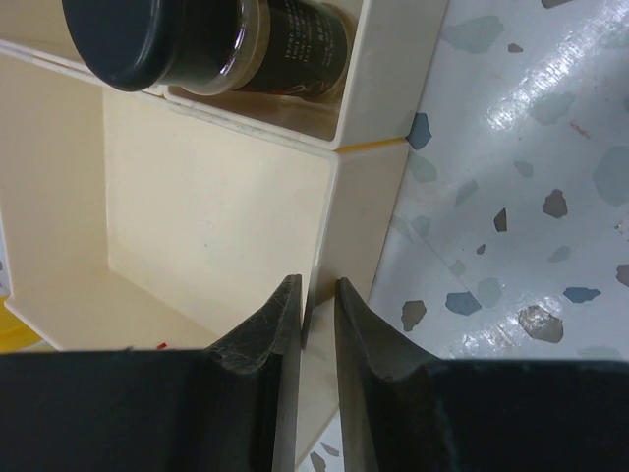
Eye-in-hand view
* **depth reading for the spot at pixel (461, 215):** 17.0 cm
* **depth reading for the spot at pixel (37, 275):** 26.8 cm
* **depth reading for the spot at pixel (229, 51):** 11.2 cm
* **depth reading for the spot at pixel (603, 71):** 13.2 cm
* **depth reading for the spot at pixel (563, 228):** 15.1 cm
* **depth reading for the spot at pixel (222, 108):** 13.9 cm
